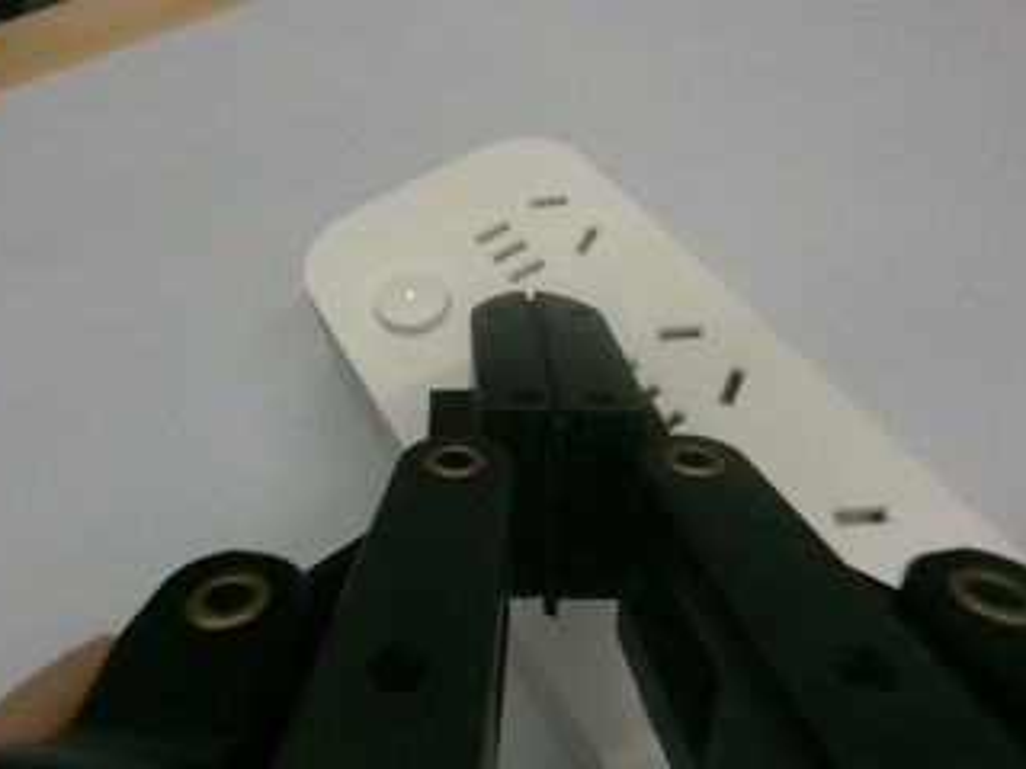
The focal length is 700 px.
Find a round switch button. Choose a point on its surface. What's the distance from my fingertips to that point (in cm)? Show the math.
Where the fingertips would meet: at (543, 397), depth ≈ 11.2 cm
Round switch button: at (415, 299), depth ≈ 14.2 cm
Forward = object depth − fingertip depth = 14.2 − 11.2 = 3.0 cm
Right of the fingertips ≈ -2.3 cm
Down from the fingertips ≈ -1.9 cm
Straight-line distance = √(forward² + right² + down²) = √(3.0² + (-2.3)² + (-1.9)²) = 4.2 cm
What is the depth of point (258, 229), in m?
0.21
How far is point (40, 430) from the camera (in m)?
0.17
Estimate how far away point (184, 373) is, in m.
0.18
